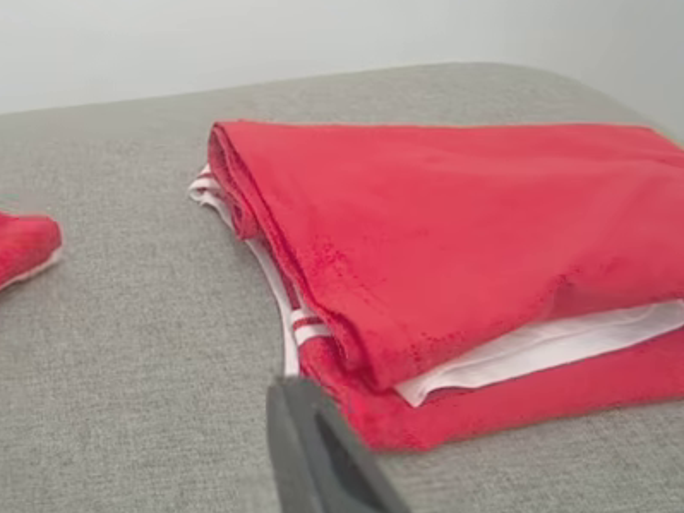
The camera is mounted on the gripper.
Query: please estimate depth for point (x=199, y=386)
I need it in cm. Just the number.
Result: 26.7
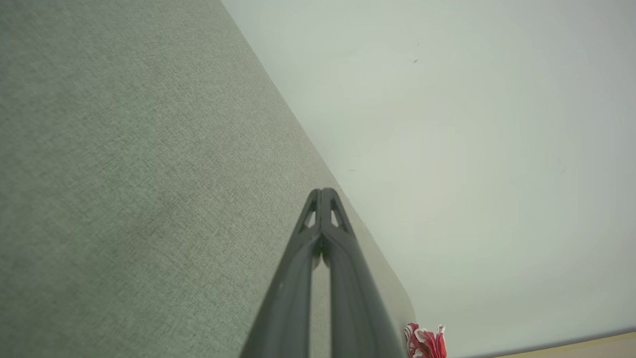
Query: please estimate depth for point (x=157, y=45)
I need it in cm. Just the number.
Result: 21.9
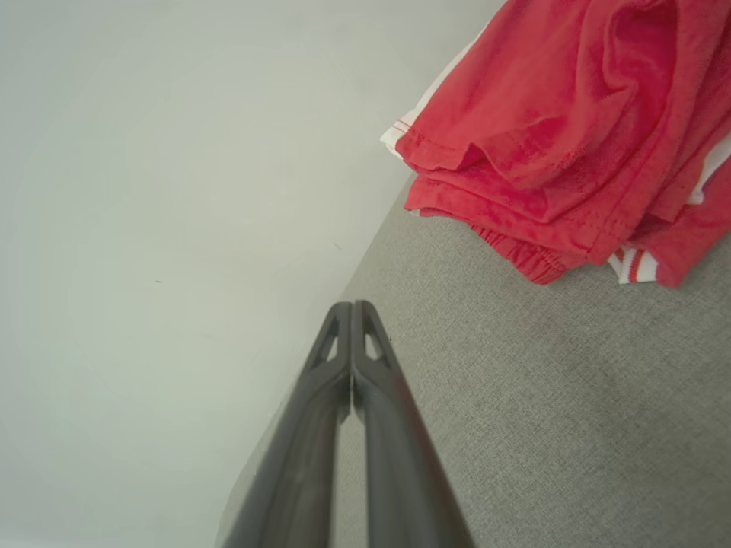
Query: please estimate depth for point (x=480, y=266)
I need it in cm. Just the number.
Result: 26.4
